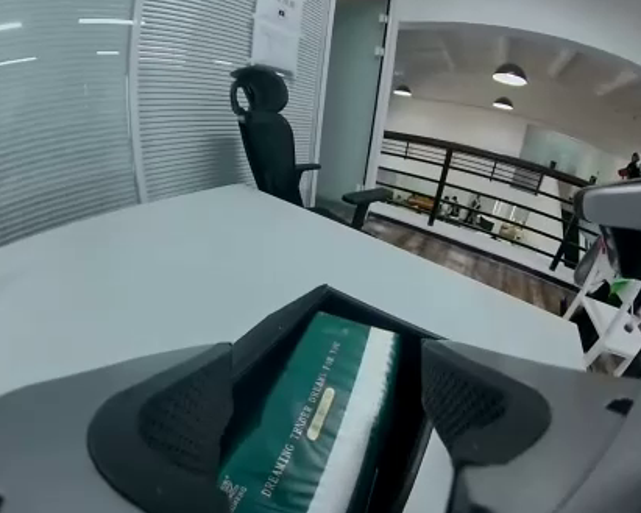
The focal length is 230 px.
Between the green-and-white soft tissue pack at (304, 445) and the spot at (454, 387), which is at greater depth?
The green-and-white soft tissue pack at (304, 445).
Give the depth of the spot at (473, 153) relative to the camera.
6.1 feet.
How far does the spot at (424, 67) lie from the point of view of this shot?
7.8 feet.
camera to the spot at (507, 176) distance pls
6.3 feet.
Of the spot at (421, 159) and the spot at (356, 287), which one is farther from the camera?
The spot at (421, 159).
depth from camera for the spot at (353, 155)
7.0 feet.
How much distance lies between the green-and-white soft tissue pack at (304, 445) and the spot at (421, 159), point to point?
9.1 feet.
